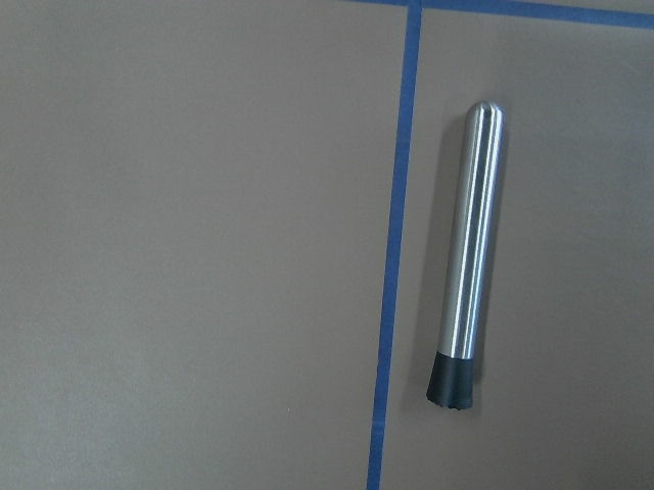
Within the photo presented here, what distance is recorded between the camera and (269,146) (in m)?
0.329

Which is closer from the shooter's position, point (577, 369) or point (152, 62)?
point (152, 62)

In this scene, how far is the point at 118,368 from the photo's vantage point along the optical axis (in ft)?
1.128

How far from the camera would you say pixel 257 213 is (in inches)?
13.15

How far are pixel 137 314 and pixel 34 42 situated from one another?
197mm

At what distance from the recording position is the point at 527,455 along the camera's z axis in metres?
0.361

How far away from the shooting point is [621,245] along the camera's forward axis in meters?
0.344

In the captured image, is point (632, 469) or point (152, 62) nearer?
point (152, 62)

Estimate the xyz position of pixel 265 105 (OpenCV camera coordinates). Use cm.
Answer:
(-4.3, -9.8, 32.6)

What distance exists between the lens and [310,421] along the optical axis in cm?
35.2

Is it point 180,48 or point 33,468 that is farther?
point 33,468

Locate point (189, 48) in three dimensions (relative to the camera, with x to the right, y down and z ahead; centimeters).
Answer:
(-9.3, -13.5, 32.0)

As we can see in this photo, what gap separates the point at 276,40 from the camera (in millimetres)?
321

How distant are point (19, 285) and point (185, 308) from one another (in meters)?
0.117

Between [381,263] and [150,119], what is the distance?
0.188 metres

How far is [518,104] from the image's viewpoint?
331 millimetres

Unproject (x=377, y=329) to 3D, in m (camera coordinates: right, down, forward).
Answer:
(0.036, 0.059, 0.346)

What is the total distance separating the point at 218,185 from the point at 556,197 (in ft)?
0.786

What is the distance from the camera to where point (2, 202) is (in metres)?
0.328

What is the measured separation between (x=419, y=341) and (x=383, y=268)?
60 mm

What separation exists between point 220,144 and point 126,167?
67 mm
